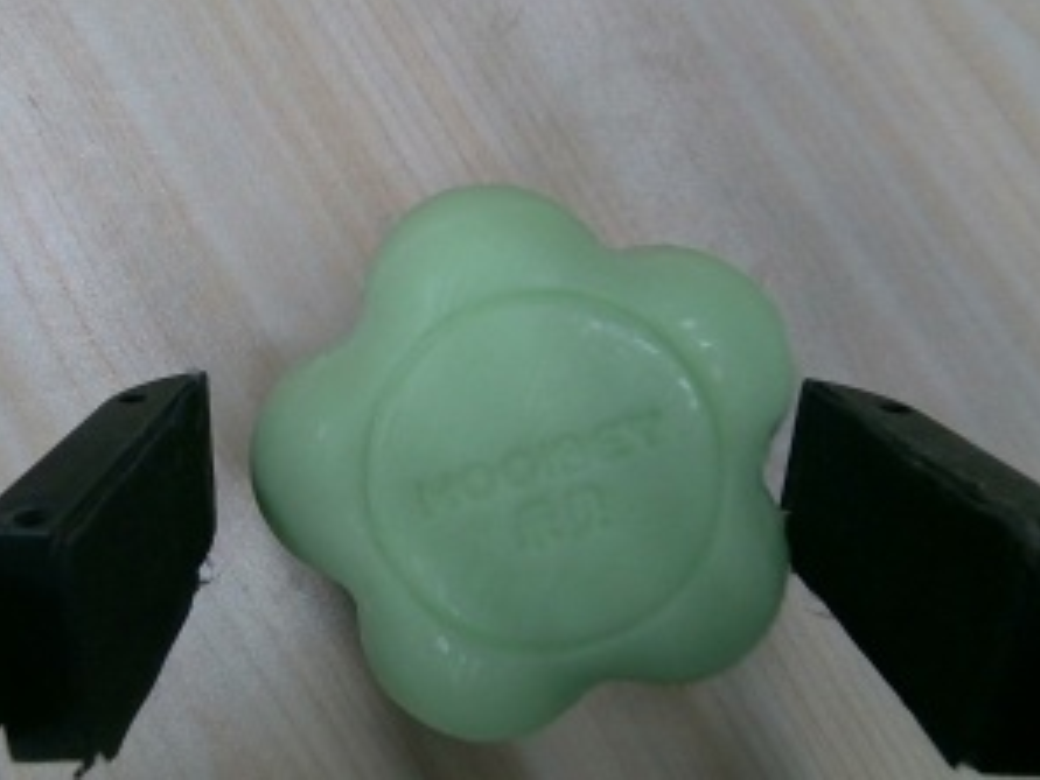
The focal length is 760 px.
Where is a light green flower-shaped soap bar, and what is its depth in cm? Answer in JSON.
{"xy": [512, 449], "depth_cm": 8.3}
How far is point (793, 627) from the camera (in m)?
0.12
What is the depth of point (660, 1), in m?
0.12
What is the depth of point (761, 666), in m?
0.12
